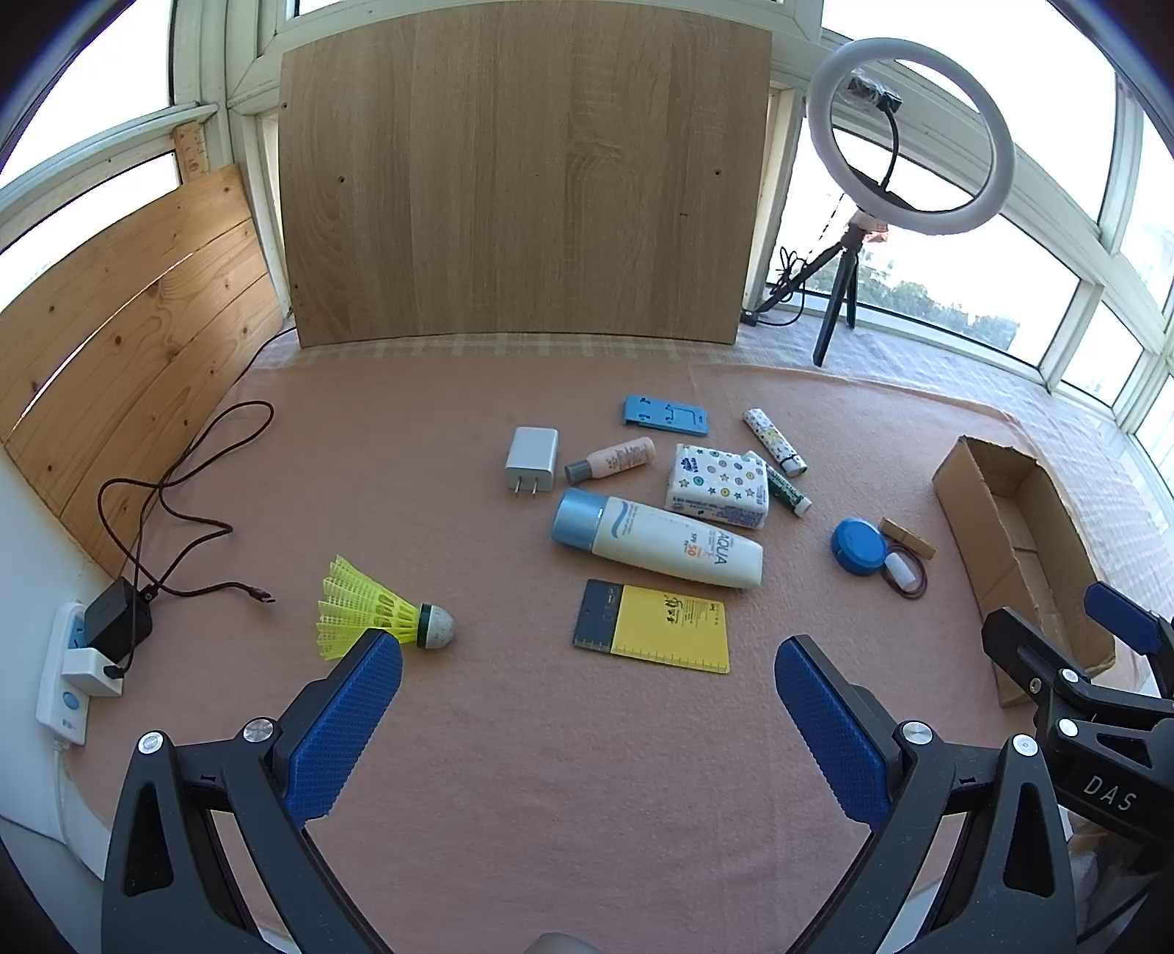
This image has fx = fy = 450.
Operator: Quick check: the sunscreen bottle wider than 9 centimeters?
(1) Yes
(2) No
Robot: (2) No
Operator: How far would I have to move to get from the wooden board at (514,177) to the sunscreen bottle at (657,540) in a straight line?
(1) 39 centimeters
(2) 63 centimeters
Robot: (1) 39 centimeters
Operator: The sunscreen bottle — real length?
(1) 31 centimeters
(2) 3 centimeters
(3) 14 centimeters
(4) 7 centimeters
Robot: (3) 14 centimeters
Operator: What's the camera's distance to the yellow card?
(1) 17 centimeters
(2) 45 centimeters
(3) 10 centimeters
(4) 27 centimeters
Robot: (4) 27 centimeters
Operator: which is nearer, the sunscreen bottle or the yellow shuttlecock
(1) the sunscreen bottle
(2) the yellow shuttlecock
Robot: (2) the yellow shuttlecock
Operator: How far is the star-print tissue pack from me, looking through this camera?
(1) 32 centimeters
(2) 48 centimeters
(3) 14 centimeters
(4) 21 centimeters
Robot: (1) 32 centimeters
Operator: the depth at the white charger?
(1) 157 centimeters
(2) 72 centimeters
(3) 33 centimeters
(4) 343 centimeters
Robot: (3) 33 centimeters
